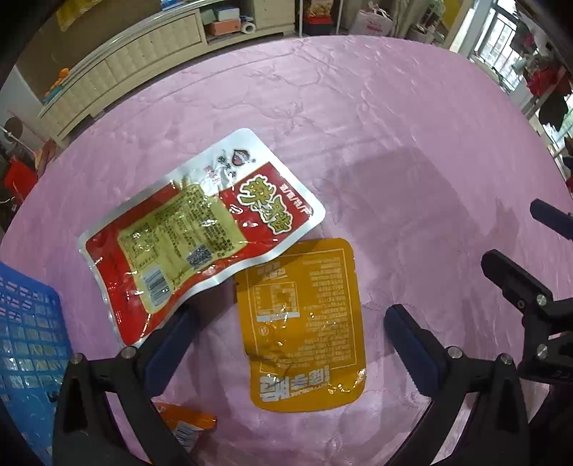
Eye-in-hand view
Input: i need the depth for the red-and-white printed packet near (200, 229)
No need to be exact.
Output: Relative to the camera, the red-and-white printed packet near (200, 229) sits at a depth of 4 in.
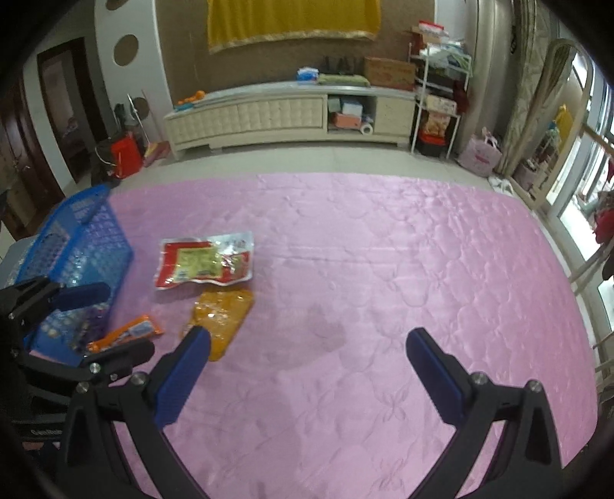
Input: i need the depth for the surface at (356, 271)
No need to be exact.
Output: Relative to the camera, the surface at (356, 271) sits at a depth of 11 in.
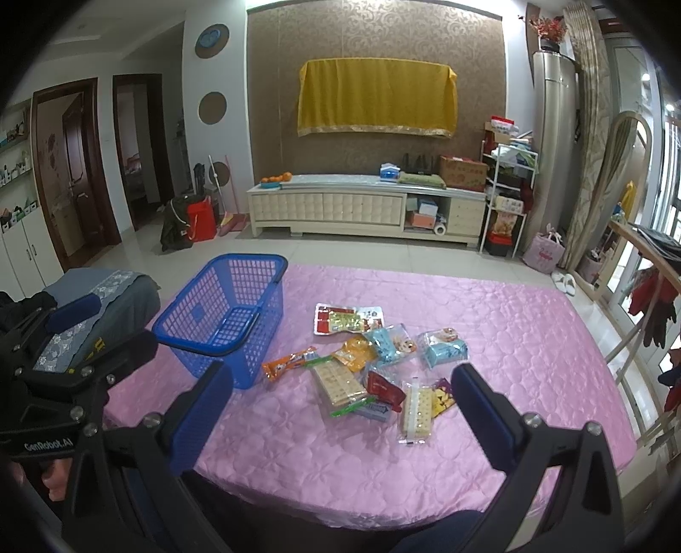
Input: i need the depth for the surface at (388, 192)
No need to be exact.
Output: Relative to the camera, the surface at (388, 192) sits at a depth of 62 in.
